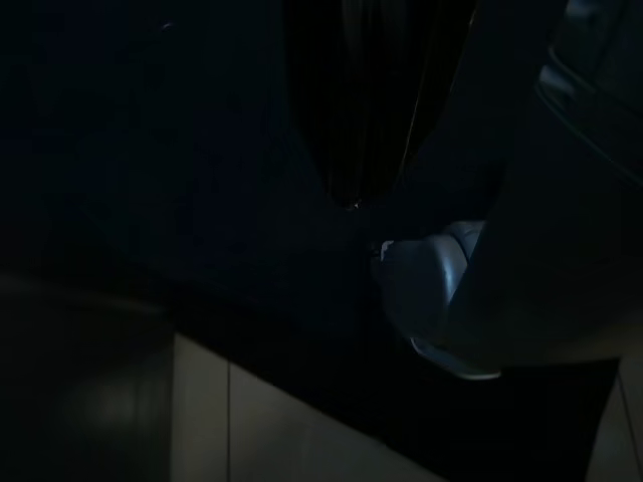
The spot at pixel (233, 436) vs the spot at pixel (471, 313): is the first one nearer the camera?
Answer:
No.
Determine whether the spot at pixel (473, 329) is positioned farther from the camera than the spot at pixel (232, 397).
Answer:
No.
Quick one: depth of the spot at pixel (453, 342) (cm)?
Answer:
26.9
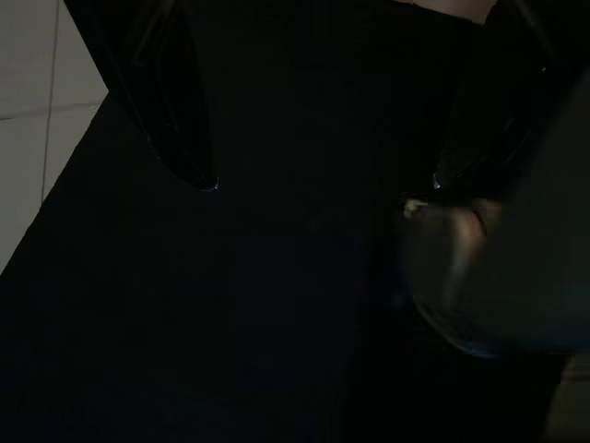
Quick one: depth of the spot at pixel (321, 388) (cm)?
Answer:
52.8
